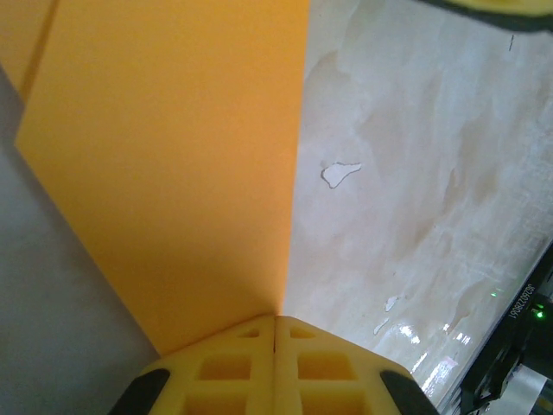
### I want to know how far the spot at pixel (362, 114) is from the camera.
roughly 9.3 cm

### I want to know how far the spot at pixel (105, 359) is from the camera.
roughly 6.6 cm

### I want to know how far the spot at pixel (429, 139) is from the camera.
roughly 12.1 cm

### I want to know how far the spot at pixel (338, 367) is from the camera.
roughly 7.1 cm

### I want to know how far the spot at pixel (468, 201) is from the camera.
roughly 16.1 cm

